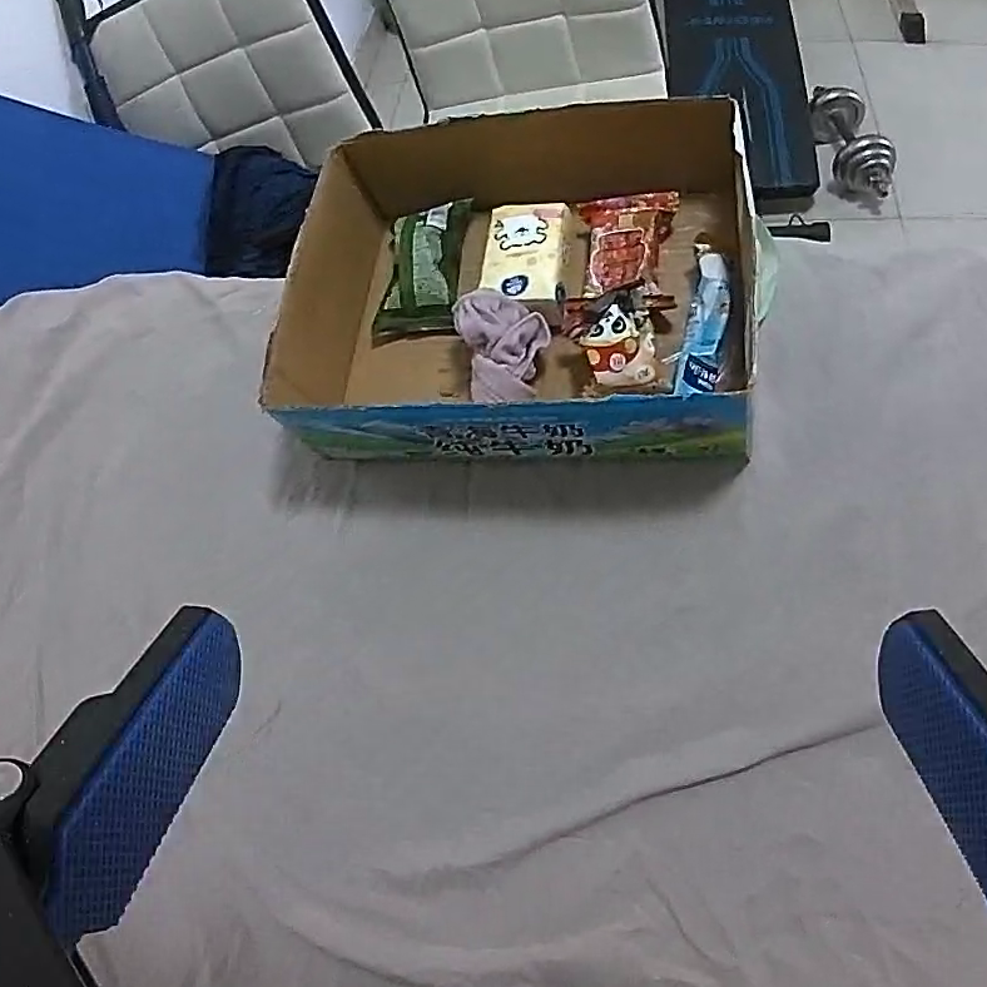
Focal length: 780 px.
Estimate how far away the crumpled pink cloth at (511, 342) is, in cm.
55.4
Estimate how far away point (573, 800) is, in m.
0.435
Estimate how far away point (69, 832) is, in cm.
6.1
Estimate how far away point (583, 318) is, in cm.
54.2
